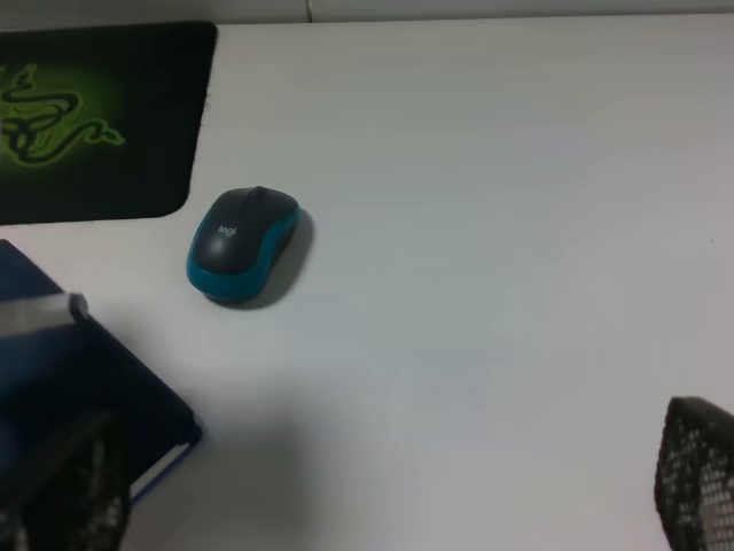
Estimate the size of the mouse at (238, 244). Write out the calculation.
Real size ≈ 8.4 cm
Edge pixels: (208, 296), (270, 189)
Apparent size = sqrt((270 - 208)^2 + (296 - 189)^2) = 124 px
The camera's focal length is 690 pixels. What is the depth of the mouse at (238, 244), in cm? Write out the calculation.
Depth = focal length * real size / apparent size = 690 * 8.4 / 124 = 46.7 cm
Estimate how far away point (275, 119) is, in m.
0.543
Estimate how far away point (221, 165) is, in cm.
51.8
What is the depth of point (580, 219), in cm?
46.8
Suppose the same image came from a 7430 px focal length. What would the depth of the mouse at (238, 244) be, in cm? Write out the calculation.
Depth = focal length * real size / apparent size = 7430 * 8.4 / 124 = 503.3 cm
